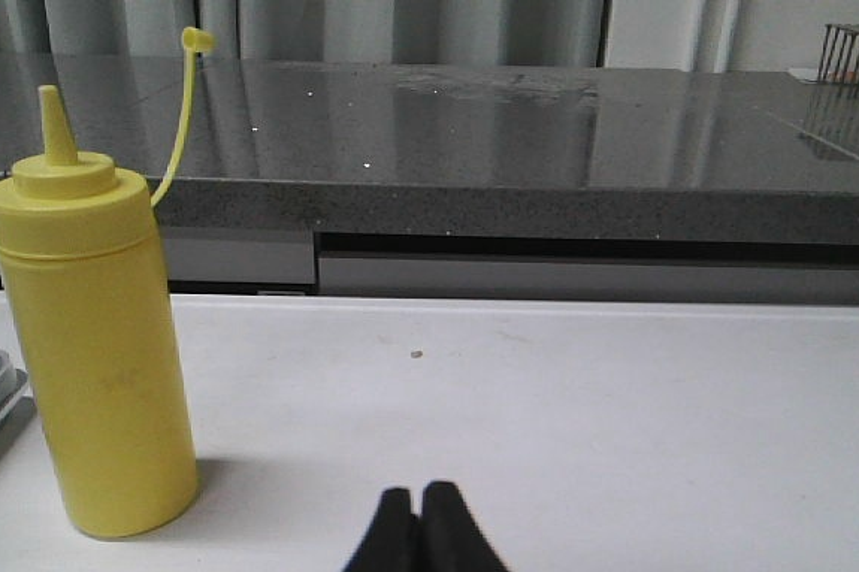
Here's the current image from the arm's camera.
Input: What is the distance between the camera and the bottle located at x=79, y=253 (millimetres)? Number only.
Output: 285
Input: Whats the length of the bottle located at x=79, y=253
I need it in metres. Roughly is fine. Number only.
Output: 0.20
